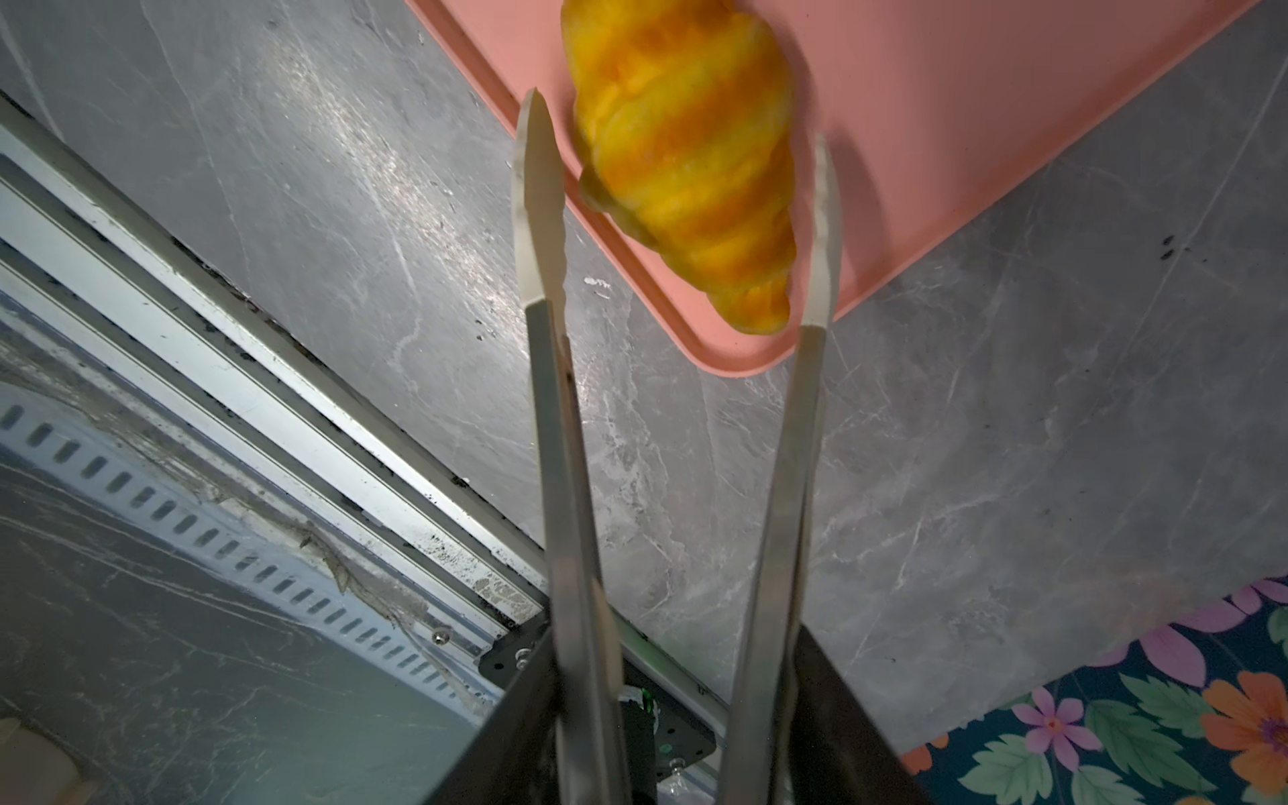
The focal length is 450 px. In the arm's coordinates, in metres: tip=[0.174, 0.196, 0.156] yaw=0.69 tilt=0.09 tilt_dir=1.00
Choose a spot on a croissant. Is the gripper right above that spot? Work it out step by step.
Croissant: pixel (681, 74)
Going straight down, the gripper lands at: (644, 363)
Gap right in the image ≈ 0.013 m
Gap up in the image ≈ 0.109 m
Image right, in the arm's axes = (cos(yaw), sin(yaw)) = (cos(0.69), sin(0.69)) = (0.771, 0.637)
Image up, in the arm's axes = (-sin(yaw), cos(yaw)) = (-0.637, 0.771)
Move = gap right × image right + gap up × image up = 0.013 × (0.771, 0.637) + 0.109 × (-0.637, 0.771) = (-0.059, 0.092) m
Goal = tip + move = (0.174, 0.196) + (-0.059, 0.092) = (0.115, 0.288) m
Distance to move = √((-0.059)² + 0.092²) = 0.109 m
Lined up (within 0.02 m)? 0.109 ≥ 0.02, so no
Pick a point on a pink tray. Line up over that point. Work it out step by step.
Pink tray: pixel (946, 93)
Going straight down, the gripper lands at: (644, 363)
Gap right in the image ≈ 0.127 m
Gap up in the image ≈ 0.109 m
Image right, in the arm's axes = (cos(yaw), sin(yaw)) = (cos(0.69), sin(0.69)) = (0.771, 0.637)
Image up, in the arm's axes = (-sin(yaw), cos(yaw)) = (-0.637, 0.771)
Move = gap right × image right + gap up × image up = 0.127 × (0.771, 0.637) + 0.109 × (-0.637, 0.771) = (0.028, 0.165) m
Goal = tip + move = (0.174, 0.196) + (0.028, 0.165) = (0.202, 0.361) m
Distance to move = √(0.028² + 0.165²) = 0.167 m
Lined up to begin with (within 0.02 m)? 0.167 ≥ 0.02, so no
